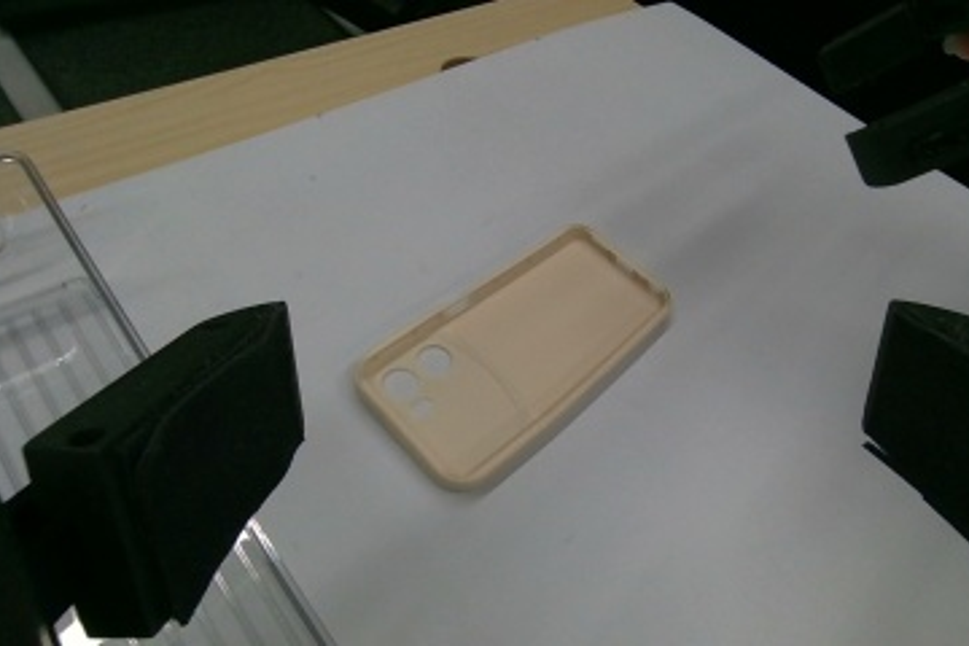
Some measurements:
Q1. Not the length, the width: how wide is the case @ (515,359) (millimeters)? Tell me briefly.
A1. Approximately 83 mm.

